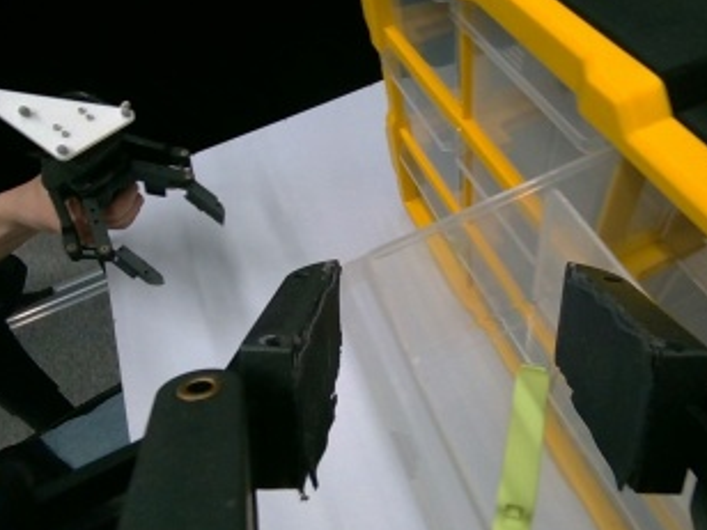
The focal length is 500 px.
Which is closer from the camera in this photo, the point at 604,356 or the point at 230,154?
the point at 604,356

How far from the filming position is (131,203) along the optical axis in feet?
1.557

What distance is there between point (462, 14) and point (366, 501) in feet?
1.129

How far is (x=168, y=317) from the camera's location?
0.527 metres

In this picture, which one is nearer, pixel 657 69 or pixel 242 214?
pixel 657 69

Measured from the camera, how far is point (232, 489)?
53mm

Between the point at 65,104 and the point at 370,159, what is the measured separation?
12.67 inches

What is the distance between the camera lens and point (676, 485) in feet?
0.233

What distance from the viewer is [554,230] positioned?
0.555 ft

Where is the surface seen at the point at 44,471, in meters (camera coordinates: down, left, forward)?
(0.218, 0.323, 0.558)

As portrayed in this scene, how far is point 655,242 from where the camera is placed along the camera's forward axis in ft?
0.720

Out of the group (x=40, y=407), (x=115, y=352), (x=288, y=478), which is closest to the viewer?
(x=288, y=478)

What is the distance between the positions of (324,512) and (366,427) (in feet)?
0.234

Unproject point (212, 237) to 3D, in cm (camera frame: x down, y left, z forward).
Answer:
(-3.1, 15.7, 57.9)

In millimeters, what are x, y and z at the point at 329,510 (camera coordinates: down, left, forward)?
(191, 18, 391)

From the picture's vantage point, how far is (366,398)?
437 mm

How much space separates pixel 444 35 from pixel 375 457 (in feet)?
1.043

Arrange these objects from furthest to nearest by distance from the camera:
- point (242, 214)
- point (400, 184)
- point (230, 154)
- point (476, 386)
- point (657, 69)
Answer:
1. point (230, 154)
2. point (242, 214)
3. point (400, 184)
4. point (476, 386)
5. point (657, 69)

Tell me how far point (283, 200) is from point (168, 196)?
151 millimetres

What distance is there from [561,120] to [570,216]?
1.83 inches

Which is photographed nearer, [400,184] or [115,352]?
[400,184]

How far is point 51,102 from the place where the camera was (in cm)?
37.1

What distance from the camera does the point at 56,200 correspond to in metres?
0.411
